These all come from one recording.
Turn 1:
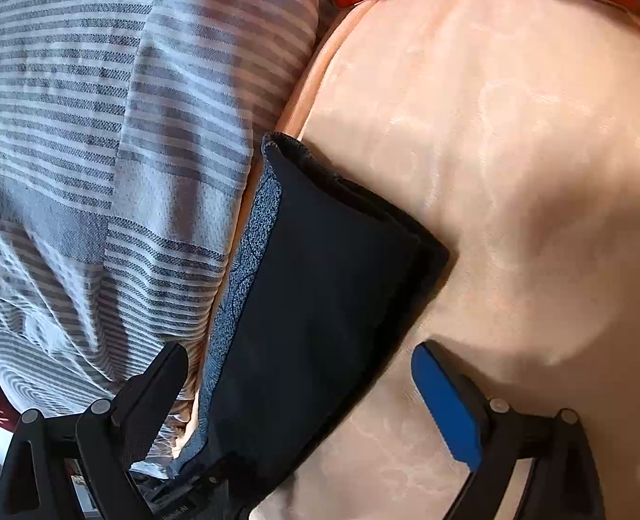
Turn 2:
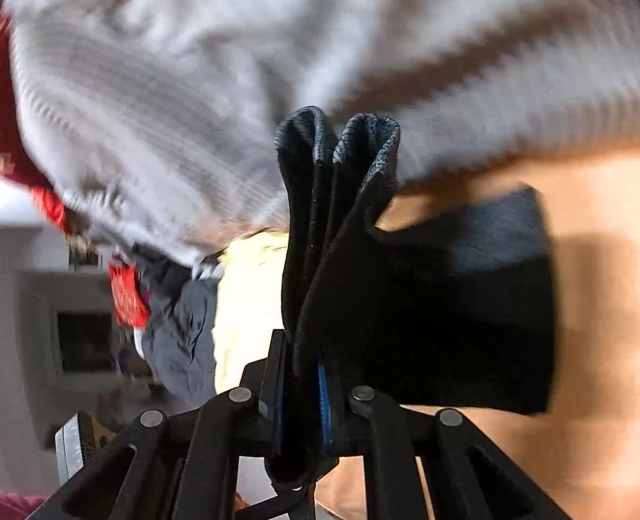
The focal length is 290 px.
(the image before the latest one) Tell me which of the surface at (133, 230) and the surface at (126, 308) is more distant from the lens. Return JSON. {"result": "surface at (126, 308)"}
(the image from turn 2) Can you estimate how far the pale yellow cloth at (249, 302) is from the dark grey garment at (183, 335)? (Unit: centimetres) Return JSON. {"result_cm": 46.9}
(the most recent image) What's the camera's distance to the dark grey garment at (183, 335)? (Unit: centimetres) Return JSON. {"result_cm": 84.1}
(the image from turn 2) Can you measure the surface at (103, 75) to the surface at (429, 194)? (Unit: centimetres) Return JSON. {"result_cm": 37.8}
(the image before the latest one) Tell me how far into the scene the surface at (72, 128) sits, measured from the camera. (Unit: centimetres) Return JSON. {"result_cm": 15.0}
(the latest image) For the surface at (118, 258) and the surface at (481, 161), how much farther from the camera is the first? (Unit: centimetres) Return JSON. {"result_cm": 106.4}
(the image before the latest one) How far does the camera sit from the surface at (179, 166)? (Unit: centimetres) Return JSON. {"result_cm": 19.5}
